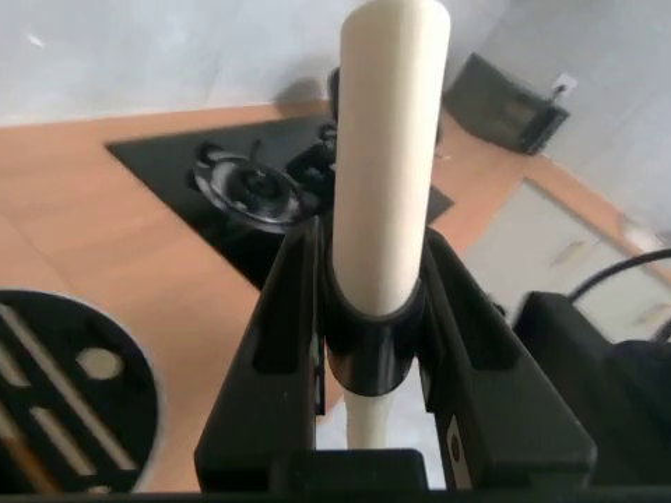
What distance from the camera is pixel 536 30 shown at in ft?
5.507

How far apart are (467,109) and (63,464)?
1.705m

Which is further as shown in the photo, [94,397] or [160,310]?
[160,310]

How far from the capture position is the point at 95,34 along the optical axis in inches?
24.06

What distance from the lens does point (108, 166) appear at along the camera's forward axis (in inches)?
24.38

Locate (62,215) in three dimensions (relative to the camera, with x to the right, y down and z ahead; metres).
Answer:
(-0.316, -0.041, 0.526)

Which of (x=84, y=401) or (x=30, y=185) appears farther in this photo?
(x=30, y=185)

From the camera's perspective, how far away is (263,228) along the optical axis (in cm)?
68.6

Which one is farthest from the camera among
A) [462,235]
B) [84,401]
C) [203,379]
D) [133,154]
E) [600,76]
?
[600,76]

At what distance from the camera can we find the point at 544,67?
171.1 cm

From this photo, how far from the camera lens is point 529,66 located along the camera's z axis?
1.729 m

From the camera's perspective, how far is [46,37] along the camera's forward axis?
56.7 cm

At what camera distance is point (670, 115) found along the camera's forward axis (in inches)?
61.39

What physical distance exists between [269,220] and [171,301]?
21.9 centimetres

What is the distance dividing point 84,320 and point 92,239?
1.045ft

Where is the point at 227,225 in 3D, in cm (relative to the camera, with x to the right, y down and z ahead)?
(-15.8, -3.7, 66.9)

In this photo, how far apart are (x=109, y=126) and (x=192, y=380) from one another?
422 millimetres
